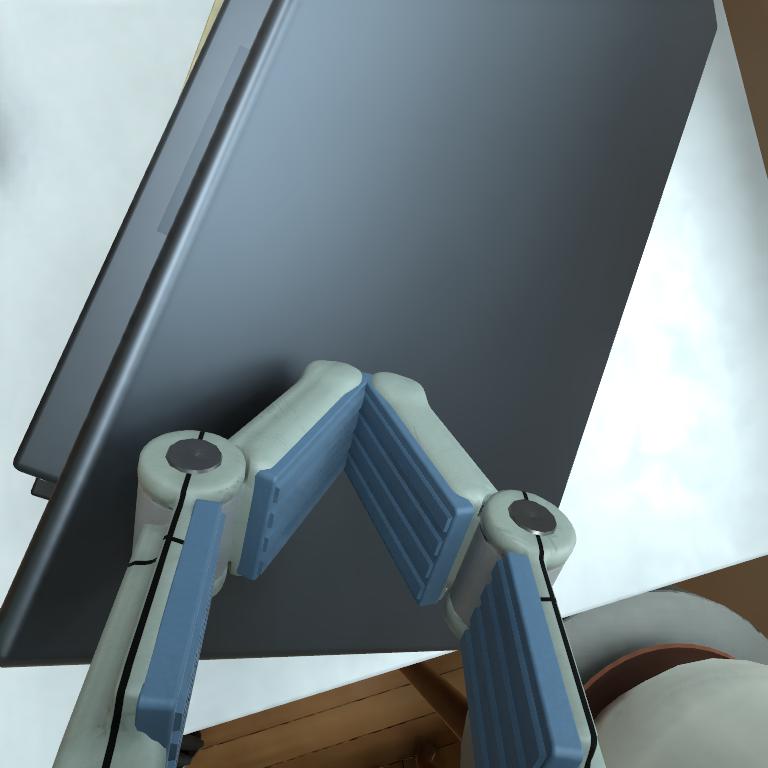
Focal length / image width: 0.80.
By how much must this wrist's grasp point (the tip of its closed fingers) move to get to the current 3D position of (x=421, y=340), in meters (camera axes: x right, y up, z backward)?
(0.016, 0.022, -0.039)

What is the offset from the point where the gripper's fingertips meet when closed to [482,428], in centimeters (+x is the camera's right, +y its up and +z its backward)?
(3.8, -0.4, -7.5)

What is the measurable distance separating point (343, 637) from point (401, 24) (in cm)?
14.9

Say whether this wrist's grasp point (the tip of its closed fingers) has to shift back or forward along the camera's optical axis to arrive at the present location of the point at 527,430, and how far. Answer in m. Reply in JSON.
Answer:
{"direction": "forward", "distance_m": 0.102}

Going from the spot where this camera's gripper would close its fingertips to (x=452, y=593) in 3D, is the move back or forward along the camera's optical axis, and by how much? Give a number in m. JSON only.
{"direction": "back", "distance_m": 0.022}

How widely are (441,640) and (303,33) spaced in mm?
182

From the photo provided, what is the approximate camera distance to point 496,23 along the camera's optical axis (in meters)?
0.162

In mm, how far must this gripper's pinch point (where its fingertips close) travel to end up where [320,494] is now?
14

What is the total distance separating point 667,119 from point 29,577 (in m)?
0.292

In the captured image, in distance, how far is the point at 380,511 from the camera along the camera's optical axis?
0.118m

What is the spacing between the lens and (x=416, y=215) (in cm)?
15.3

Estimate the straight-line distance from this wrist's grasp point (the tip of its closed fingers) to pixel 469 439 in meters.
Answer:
0.077

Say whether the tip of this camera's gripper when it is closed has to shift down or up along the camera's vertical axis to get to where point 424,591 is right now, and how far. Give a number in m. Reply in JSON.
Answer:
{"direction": "down", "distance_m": 0.024}

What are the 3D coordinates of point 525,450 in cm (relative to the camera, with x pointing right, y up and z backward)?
(5.2, -2.5, -23.0)

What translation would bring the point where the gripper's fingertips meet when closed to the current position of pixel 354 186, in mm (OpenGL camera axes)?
(0, 53, -8)

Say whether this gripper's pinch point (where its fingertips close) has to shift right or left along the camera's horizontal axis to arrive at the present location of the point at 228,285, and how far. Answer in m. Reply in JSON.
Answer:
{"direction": "left", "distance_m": 0.023}

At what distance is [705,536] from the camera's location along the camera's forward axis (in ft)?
1.377

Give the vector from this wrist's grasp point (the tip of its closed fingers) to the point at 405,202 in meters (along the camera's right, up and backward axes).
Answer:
(0.011, 0.054, -0.022)

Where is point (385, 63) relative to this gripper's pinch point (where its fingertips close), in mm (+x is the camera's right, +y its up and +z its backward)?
(6, 79, -7)

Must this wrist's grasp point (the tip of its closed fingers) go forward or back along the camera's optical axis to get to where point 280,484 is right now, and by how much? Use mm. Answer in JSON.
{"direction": "back", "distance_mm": 33}
